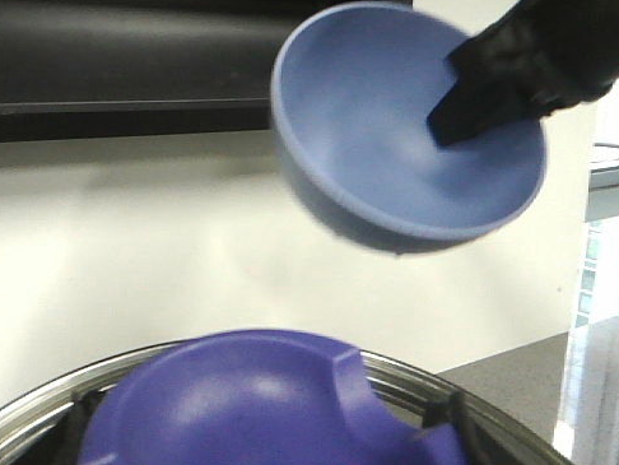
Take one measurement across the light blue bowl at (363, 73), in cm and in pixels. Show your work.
True size ≈ 13.7 cm
Edge pixels: (303, 23), (481, 234)
Apparent size = √((481 - 303)² + (234 - 23)²) = 276 px
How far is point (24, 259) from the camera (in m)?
0.458
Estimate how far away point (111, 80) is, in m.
0.419
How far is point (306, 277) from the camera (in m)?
0.594
